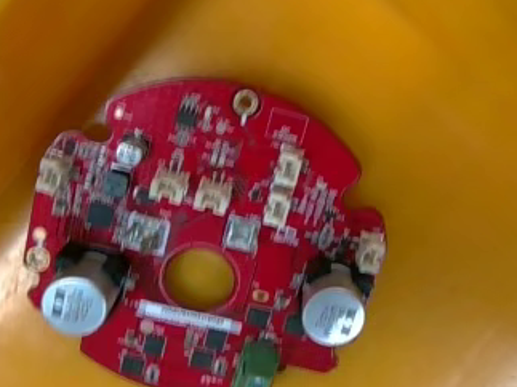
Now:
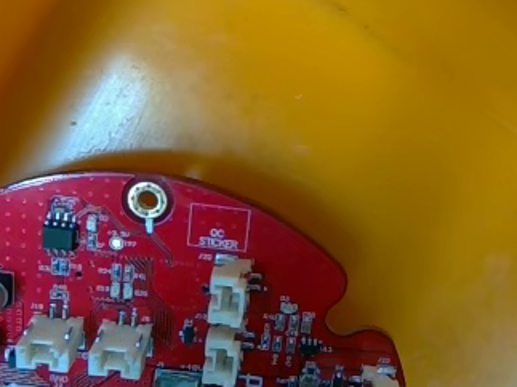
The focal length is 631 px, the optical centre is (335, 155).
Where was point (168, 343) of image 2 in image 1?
[242, 197]
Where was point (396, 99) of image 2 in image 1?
[405, 65]
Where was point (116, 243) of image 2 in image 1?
[220, 128]
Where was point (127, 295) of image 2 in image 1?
[220, 163]
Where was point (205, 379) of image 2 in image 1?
[265, 221]
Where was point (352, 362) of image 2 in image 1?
[356, 227]
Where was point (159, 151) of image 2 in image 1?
[247, 76]
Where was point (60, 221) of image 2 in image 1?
[188, 108]
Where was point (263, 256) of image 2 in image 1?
[311, 149]
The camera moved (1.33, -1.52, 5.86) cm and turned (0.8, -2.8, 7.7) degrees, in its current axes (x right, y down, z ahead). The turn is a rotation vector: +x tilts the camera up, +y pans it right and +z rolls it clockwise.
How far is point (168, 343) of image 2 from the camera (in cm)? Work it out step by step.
Match in image 1: (242, 197)
Lens distortion: small
With the camera's turn undone = (242, 197) rotated by (-0.8, 2.8, -7.7) degrees = (280, 216)
Parallax in y = 216 - 343 = -127 px
Pixels from centre = 216 - 155 = 61 px
Depth = (focal length * move down - pixels from centre * move ahead) / parallax = (631 * (-1.52) - 61 * 5.86) / (-127) = (-959.12 - 357.46) / (-127) = -1316.58 / (-127) = 10.4 cm
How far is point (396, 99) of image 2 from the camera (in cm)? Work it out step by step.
Match in image 1: (405, 65)
Lens distortion: small
With the camera's turn undone = (405, 65) rotated by (-0.8, 2.8, -7.7) degrees = (424, 63)
Parallax in y = 63 - 99 = -36 px
Pixels from centre = 63 - 155 = -92 px
Depth = (focal length * move down - pixels from centre * move ahead) / parallax = (631 * (-1.52) - (-92) * 5.86) / (-36) = (-959.12 - (-539.12)) / (-36) = -420 / (-36) = 11.7 cm
